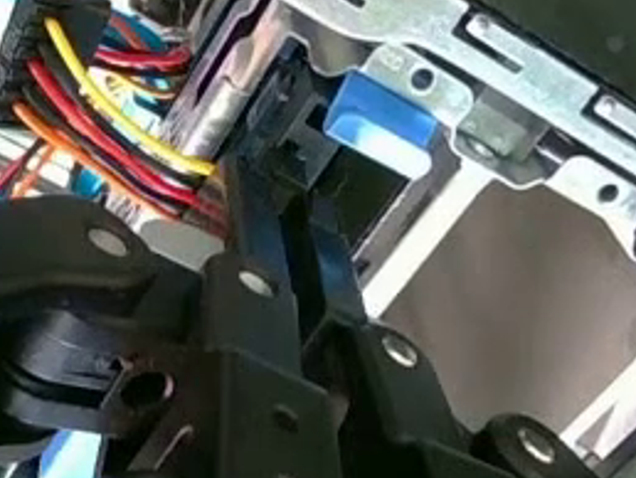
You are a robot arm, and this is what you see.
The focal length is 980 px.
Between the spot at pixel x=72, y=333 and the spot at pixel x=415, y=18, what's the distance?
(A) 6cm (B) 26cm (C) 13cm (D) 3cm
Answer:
(A) 6cm
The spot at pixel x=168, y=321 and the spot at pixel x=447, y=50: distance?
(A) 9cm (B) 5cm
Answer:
(B) 5cm
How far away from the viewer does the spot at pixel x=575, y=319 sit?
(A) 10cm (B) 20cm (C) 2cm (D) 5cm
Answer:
(B) 20cm
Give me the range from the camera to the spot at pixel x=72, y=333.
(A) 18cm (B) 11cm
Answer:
(B) 11cm
